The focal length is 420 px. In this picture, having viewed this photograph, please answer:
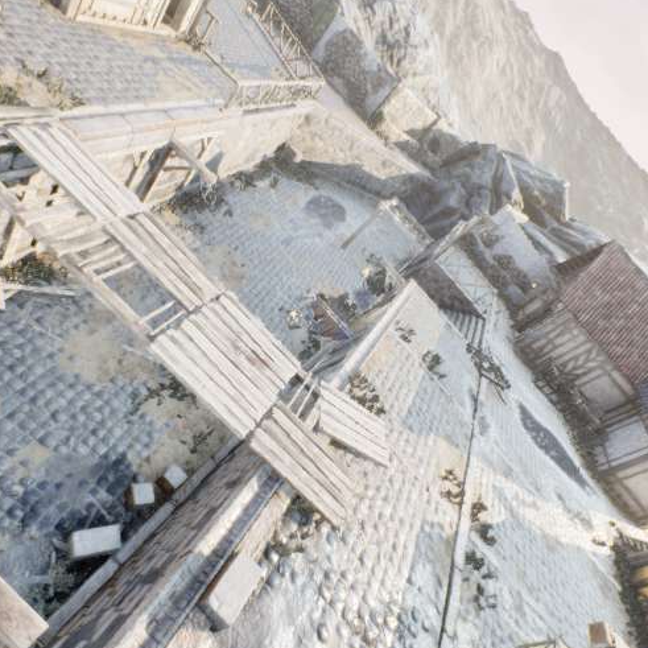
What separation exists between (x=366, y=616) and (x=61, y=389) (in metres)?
7.20

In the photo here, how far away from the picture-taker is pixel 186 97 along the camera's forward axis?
1296 cm

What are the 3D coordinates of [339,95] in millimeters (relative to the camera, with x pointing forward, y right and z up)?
(29093, 1004, 15010)

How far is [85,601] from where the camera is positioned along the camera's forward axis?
633 cm

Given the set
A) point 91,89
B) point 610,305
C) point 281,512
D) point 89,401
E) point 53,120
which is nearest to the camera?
point 281,512

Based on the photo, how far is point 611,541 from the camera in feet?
48.3

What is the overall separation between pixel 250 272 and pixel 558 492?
13183mm

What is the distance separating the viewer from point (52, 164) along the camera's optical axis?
719cm

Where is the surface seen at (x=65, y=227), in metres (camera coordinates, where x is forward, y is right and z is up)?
(10.48, -6.42, 2.36)

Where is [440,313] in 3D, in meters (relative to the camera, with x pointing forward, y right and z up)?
(16.83, 4.56, 0.36)

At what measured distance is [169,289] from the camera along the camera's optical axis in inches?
283

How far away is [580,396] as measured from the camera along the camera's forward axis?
2017 centimetres

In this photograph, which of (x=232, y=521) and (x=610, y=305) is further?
(x=610, y=305)

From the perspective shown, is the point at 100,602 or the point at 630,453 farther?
the point at 630,453

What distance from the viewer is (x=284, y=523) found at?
20.4 ft

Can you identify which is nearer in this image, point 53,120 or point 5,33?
point 53,120

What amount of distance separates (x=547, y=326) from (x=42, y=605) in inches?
831

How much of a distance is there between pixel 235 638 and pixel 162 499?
14.3 ft

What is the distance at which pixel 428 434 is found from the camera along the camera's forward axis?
34.9 feet

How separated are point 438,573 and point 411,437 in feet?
9.84

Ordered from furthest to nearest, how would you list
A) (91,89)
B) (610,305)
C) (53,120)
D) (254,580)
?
1. (610,305)
2. (91,89)
3. (53,120)
4. (254,580)

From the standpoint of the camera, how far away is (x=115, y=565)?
690 centimetres

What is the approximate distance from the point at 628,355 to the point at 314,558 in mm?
20032
